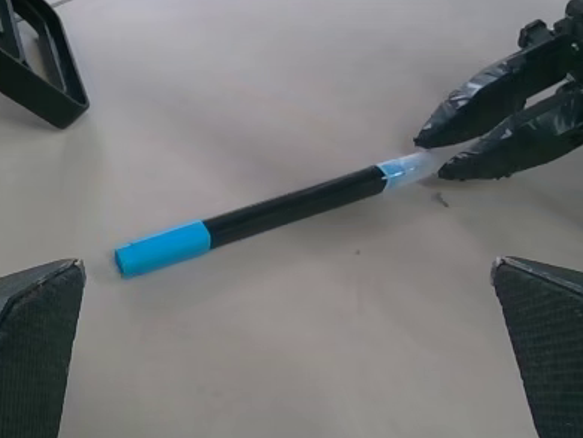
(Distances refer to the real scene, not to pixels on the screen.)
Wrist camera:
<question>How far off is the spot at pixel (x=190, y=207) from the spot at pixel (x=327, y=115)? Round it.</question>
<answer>roughly 8 cm</answer>
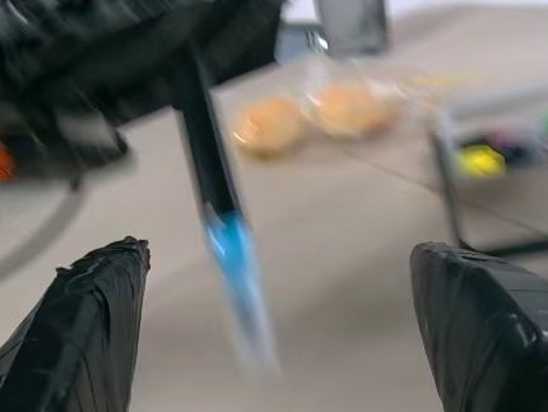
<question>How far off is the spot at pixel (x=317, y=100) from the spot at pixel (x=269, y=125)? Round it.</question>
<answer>roughly 5 cm</answer>
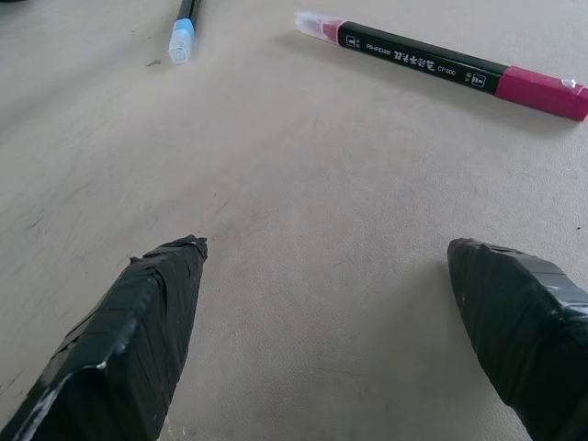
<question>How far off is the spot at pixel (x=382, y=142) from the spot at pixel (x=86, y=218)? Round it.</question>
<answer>roughly 11 cm</answer>
